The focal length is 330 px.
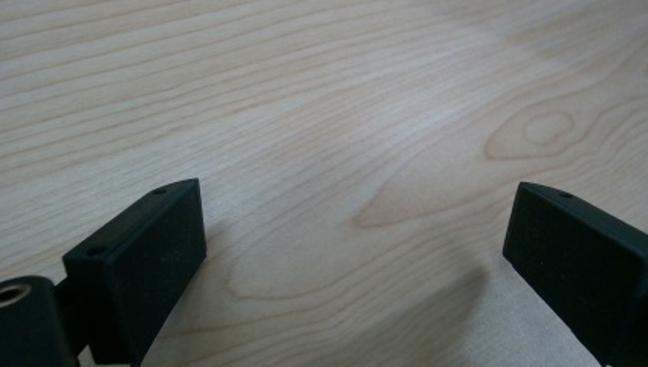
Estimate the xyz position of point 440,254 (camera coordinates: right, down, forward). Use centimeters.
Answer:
(3.7, 2.3, 10.4)

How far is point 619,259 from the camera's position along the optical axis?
61mm

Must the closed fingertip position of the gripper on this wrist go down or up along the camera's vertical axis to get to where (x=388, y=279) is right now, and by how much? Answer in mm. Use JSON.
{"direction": "down", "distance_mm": 22}

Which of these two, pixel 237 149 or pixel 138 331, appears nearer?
pixel 138 331

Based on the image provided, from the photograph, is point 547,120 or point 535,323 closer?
point 535,323

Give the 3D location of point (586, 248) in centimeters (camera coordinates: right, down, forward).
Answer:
(5.4, 1.4, 6.7)

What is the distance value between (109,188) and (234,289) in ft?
0.173

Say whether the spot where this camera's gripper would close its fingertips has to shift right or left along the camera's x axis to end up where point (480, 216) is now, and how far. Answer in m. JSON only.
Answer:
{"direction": "right", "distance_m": 0.043}

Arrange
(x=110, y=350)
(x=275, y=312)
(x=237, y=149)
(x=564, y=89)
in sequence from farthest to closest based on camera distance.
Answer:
(x=564, y=89) → (x=237, y=149) → (x=275, y=312) → (x=110, y=350)

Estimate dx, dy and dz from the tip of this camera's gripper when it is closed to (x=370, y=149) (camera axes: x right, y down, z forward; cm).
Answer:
(0.7, -1.9, 0.7)

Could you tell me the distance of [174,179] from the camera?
10.9 centimetres

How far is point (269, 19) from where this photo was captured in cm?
14.4

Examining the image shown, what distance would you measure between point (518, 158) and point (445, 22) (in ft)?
0.241

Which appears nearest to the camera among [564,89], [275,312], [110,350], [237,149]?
[110,350]

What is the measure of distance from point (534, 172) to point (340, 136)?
0.237 ft

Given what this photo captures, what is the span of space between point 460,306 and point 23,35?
18.7cm

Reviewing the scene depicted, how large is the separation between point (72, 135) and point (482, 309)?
14.5cm

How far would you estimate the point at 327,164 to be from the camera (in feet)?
0.378

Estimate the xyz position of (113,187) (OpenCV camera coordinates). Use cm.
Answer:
(-6.7, 0.1, 10.6)

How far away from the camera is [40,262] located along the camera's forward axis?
0.310ft

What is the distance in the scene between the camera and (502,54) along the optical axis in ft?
0.479

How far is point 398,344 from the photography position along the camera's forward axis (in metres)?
0.092

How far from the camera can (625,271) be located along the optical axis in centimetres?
6.0

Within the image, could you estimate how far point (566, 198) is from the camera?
7.8cm

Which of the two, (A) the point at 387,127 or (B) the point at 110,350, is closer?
(B) the point at 110,350

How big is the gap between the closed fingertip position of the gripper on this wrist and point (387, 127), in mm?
33

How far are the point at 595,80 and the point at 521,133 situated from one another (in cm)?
5.2
